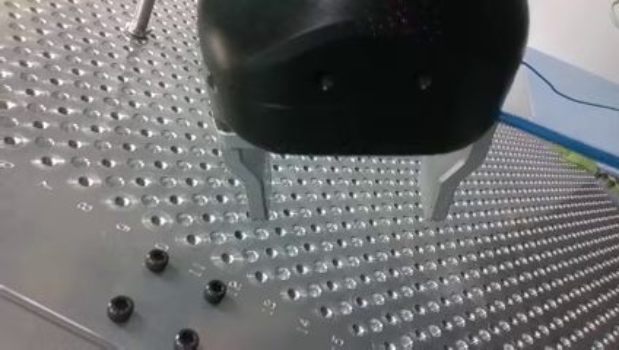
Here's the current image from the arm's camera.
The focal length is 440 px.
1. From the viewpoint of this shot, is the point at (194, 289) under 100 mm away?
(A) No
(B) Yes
A
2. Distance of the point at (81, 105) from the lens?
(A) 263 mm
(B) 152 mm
A
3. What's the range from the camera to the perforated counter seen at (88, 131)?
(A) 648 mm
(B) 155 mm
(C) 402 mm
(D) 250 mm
D
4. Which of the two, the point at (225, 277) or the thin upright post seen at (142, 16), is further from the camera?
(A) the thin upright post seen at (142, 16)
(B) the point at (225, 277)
A
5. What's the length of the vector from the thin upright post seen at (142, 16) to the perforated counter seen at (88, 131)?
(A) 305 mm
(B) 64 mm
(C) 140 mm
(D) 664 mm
C
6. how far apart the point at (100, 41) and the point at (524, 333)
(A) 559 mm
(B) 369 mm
B
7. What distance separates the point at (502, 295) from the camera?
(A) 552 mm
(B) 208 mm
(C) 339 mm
C
